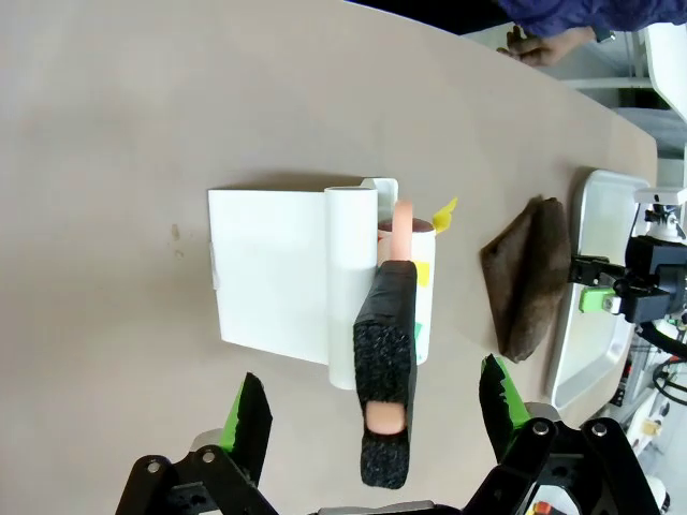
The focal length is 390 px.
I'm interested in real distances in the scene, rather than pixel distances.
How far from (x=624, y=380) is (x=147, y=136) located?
2.120 m

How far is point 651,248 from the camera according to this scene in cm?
30.3

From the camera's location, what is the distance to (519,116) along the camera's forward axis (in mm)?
359

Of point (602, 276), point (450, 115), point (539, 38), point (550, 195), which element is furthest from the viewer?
point (539, 38)

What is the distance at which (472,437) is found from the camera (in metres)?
0.452

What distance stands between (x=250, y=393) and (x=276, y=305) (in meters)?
0.105

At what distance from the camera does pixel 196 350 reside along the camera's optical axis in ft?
0.819

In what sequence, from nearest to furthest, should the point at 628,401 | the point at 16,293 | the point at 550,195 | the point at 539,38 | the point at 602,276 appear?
the point at 16,293 → the point at 602,276 → the point at 550,195 → the point at 539,38 → the point at 628,401

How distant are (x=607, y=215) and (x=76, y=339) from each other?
0.676 m

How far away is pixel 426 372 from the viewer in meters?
0.371

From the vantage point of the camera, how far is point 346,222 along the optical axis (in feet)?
0.598

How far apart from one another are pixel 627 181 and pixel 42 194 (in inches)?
28.66

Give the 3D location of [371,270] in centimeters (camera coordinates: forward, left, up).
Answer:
(19.3, -1.0, 0.3)

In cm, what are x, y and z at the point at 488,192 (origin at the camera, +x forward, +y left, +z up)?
(35.8, -13.5, 8.4)

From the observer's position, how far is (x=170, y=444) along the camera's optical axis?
0.253 meters

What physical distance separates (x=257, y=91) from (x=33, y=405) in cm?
26.4

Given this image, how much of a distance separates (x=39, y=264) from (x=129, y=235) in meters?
0.063

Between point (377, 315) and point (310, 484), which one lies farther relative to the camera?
point (310, 484)

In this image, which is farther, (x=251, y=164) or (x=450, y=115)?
(x=450, y=115)

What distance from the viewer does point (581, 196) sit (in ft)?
1.407

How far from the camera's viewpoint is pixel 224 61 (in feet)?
0.697

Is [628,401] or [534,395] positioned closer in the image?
[534,395]

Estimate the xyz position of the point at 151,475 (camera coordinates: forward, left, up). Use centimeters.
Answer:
(8.3, 5.2, -5.2)
